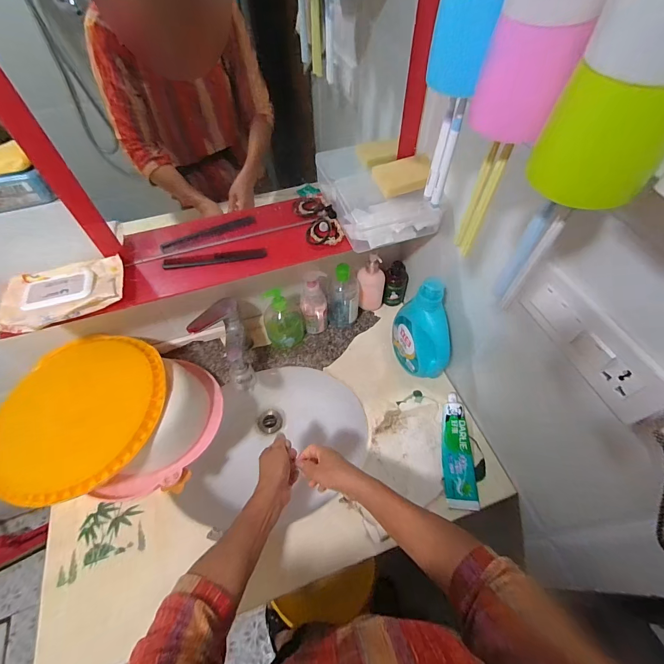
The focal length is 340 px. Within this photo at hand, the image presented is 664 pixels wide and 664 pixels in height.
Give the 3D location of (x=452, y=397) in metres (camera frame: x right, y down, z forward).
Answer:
(0.241, 0.132, 0.682)

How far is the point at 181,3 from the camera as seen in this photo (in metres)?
0.804

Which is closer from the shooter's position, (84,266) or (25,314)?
(25,314)

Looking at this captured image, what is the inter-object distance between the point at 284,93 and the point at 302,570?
1767 mm

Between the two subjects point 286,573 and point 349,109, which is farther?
point 349,109

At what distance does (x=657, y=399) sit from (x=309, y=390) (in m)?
0.647

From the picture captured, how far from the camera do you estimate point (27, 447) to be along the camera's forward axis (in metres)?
0.566

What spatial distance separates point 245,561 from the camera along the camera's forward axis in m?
0.452

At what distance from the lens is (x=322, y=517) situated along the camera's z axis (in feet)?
1.954

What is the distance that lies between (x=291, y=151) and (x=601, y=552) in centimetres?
185.0

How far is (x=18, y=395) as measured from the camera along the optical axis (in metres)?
0.620

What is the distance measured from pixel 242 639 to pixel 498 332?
1.307 meters

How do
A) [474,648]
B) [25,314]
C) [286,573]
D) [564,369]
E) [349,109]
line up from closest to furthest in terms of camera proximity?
1. [474,648]
2. [564,369]
3. [25,314]
4. [286,573]
5. [349,109]

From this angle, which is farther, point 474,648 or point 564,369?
point 564,369

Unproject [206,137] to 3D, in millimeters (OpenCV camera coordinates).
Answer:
(-370, -575, 1008)

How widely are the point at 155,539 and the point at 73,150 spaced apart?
6.568 ft

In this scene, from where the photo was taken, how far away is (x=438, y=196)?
41.7 centimetres

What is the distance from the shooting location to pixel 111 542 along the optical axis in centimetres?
58.1

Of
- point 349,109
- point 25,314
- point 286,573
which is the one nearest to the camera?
point 25,314

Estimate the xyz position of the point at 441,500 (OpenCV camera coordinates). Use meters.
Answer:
(0.194, 0.298, 0.602)

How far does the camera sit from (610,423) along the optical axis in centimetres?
39.3

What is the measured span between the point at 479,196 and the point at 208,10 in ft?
3.017

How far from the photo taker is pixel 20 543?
1.161 metres
